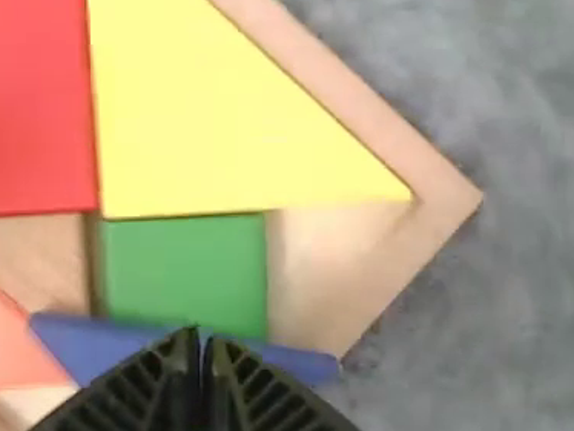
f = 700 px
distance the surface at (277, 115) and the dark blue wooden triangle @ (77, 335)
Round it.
6 centimetres
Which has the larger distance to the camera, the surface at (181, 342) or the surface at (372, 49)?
the surface at (372, 49)
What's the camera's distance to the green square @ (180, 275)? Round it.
16 centimetres
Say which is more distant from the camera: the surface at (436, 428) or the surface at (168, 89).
the surface at (436, 428)
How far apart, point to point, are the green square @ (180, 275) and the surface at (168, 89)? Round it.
4 centimetres
